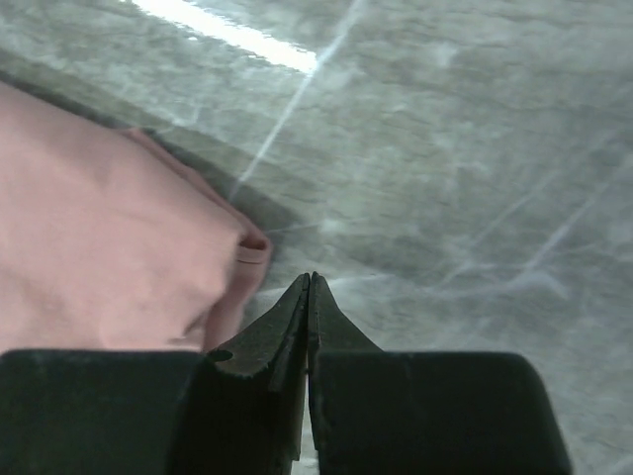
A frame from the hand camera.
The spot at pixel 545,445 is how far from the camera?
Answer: 2.9 cm.
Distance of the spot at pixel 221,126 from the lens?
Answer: 16.2 cm.
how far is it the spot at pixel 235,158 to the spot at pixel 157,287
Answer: 6.2 cm.
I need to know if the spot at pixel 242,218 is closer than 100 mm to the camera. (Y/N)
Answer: N.
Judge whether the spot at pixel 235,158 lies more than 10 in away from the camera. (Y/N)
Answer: N.
